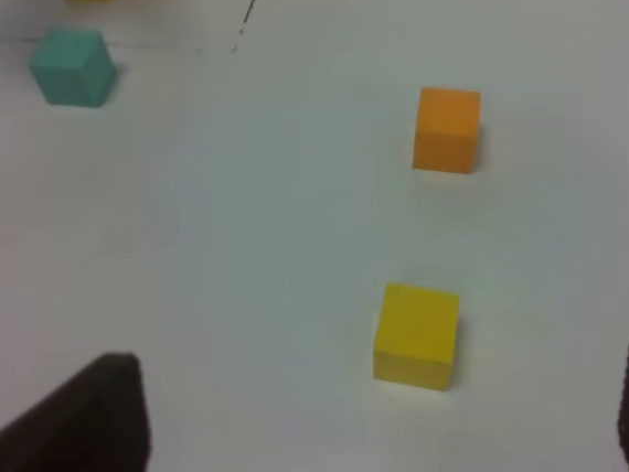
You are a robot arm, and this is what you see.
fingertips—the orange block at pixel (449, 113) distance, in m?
The gap is 0.345 meters.
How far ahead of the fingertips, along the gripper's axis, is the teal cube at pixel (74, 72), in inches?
About 15.4 inches, forward only.
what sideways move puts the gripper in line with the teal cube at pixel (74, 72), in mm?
191 millimeters to the left, more or less.
